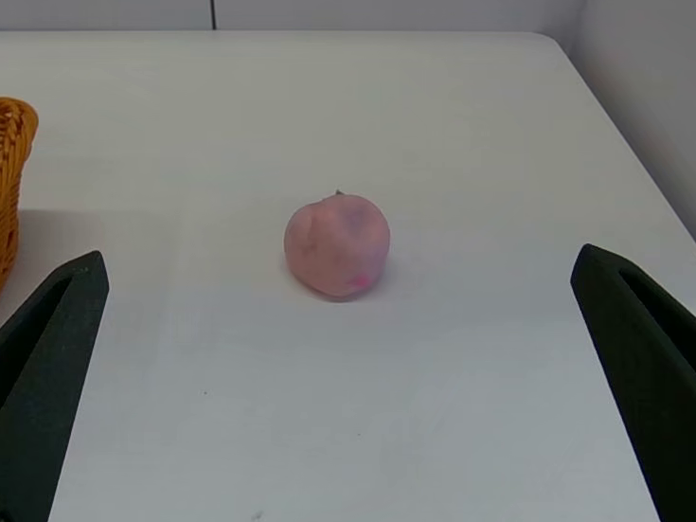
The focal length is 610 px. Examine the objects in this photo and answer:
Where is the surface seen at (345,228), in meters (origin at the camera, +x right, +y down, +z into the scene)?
(-0.003, -0.019, 0.367)

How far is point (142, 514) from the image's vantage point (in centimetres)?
28.1

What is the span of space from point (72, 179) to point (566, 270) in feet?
1.247

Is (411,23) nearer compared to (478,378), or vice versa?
(478,378)

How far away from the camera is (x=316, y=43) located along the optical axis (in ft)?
2.240

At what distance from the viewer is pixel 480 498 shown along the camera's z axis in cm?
29.9

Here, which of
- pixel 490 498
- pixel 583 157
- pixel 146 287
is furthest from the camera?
pixel 583 157

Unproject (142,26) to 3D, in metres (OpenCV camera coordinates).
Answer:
(-0.239, -0.271, 0.697)

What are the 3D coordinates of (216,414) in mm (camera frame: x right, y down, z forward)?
(-72, 84, 325)

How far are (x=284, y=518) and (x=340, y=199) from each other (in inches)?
7.40

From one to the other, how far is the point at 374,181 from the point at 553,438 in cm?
24.2

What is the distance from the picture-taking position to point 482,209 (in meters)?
0.470

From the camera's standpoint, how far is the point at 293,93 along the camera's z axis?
59.7 centimetres

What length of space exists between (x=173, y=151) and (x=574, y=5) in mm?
481

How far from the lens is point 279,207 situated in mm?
463

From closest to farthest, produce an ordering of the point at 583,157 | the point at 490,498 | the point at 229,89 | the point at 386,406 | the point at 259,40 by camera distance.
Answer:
1. the point at 490,498
2. the point at 386,406
3. the point at 583,157
4. the point at 229,89
5. the point at 259,40

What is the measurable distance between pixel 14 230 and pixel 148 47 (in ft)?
1.159

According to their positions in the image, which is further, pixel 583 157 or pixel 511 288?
pixel 583 157

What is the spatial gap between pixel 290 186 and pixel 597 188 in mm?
238

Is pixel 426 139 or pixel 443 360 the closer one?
pixel 443 360

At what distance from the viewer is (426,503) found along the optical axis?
296 millimetres

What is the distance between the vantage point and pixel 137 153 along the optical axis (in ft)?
1.684

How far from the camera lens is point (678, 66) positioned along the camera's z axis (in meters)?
0.545
